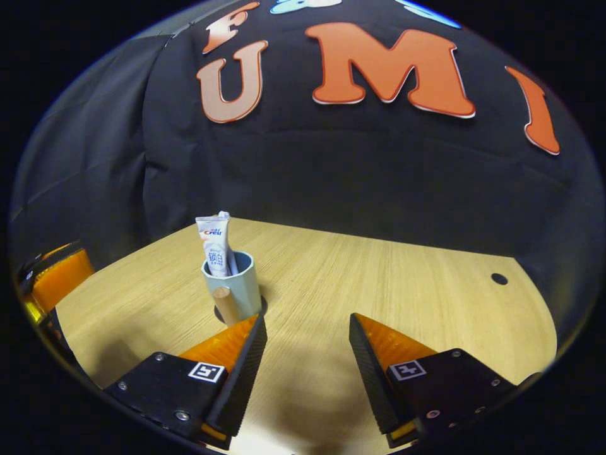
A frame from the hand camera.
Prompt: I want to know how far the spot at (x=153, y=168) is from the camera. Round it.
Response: Approx. 25 inches.

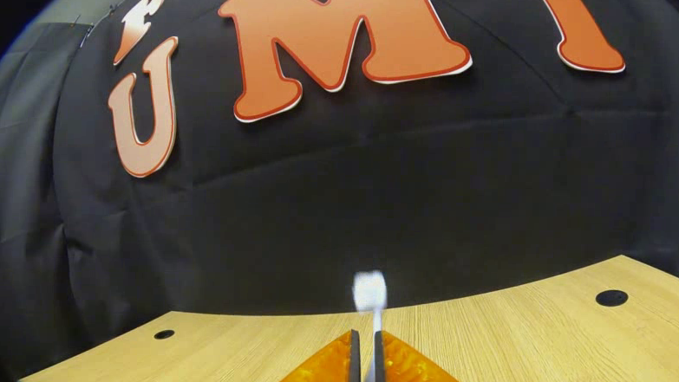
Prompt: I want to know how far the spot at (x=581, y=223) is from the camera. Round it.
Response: Approx. 12 inches.

